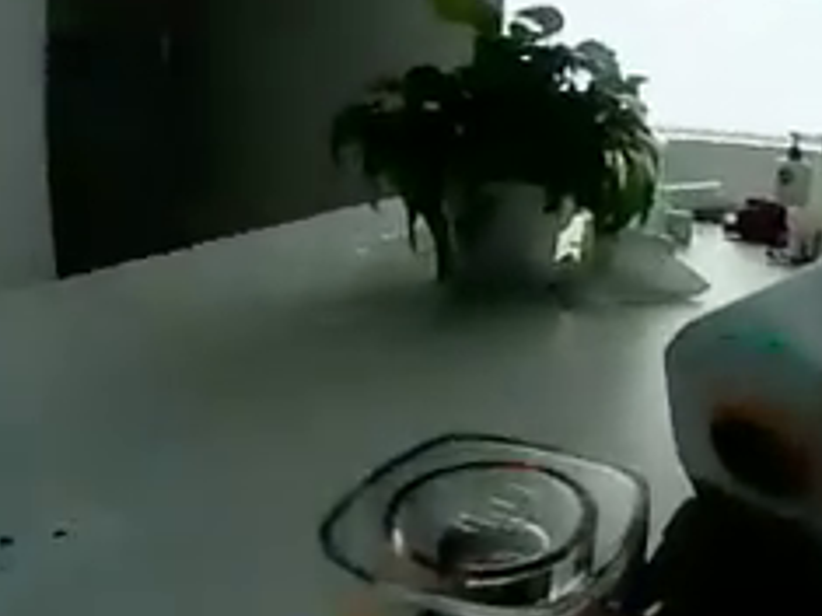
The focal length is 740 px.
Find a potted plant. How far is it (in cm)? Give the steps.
Location: (519, 138)
Edge pixels: (402, 74), (614, 230)
Size in the image = √((614 - 402)² + (230 - 74)²) = 263 px
Actual size ≈ 30.9 cm
Distance from the camera = focal length × actual size / size in the image = 740 × 30.9 / 263 = 86.9 cm
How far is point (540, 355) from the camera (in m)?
0.646
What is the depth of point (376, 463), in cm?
44.3
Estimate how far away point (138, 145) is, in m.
2.903
